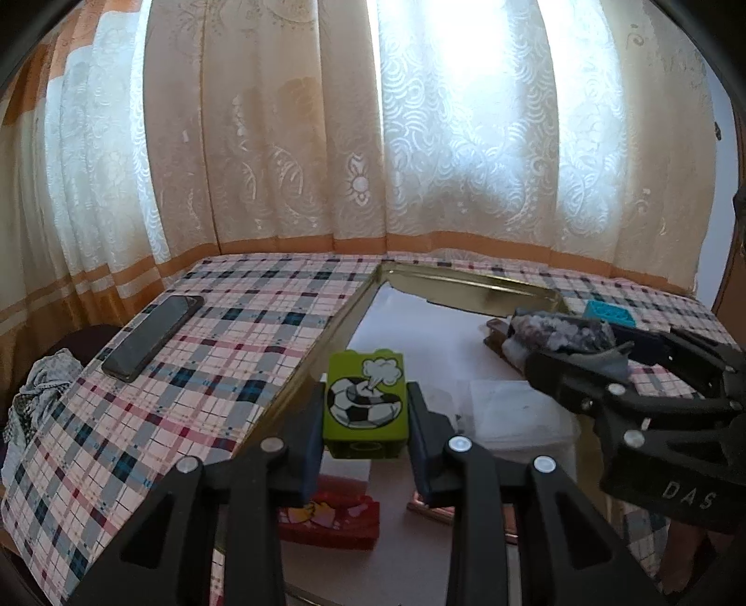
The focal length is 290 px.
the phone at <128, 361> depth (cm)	23.5
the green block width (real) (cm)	3.0
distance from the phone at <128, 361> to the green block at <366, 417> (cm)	29.7
